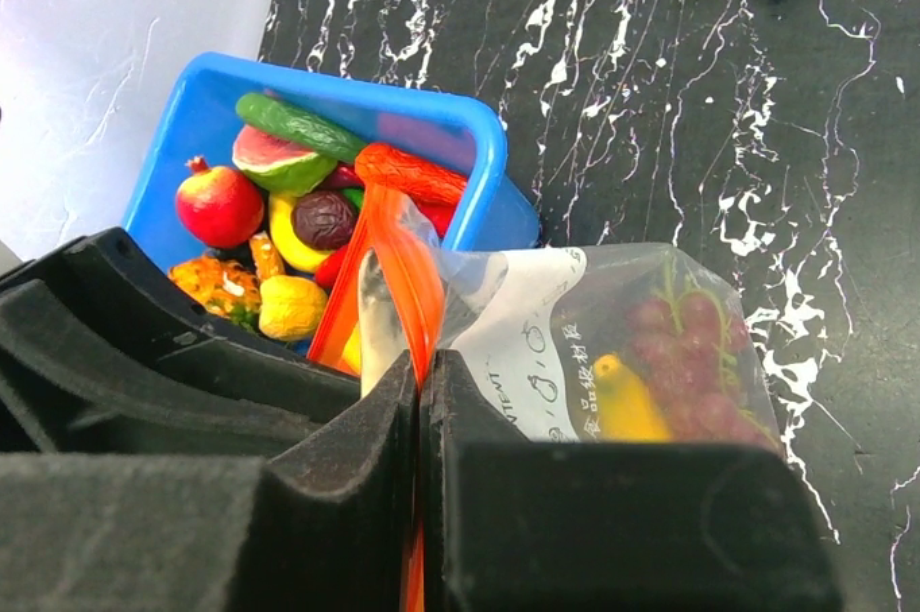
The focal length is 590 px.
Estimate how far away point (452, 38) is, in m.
0.529
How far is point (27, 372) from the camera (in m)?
0.146
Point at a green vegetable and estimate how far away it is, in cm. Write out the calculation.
Pixel: (267, 113)
Opposite edges: (237, 102), (358, 151)
Size in the image = √((358 - 237)² + (151 - 102)²) = 131 px
True size ≈ 11.1 cm
Distance = focal length · true size / size in the image = 590 · 11.1 / 131 = 50.0 cm
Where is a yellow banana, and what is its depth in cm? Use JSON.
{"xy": [302, 258], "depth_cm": 53.3}
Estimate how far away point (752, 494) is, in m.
0.032
